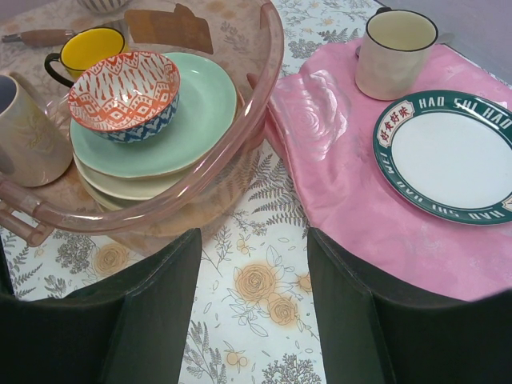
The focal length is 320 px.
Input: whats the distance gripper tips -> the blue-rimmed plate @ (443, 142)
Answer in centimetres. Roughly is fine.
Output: 36
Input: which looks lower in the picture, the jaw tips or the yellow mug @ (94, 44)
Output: the jaw tips
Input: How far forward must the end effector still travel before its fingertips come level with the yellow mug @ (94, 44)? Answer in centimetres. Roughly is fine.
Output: 36
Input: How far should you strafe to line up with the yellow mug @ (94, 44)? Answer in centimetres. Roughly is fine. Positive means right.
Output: -23
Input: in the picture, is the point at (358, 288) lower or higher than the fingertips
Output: lower
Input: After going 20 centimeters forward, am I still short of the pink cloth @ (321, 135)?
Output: yes
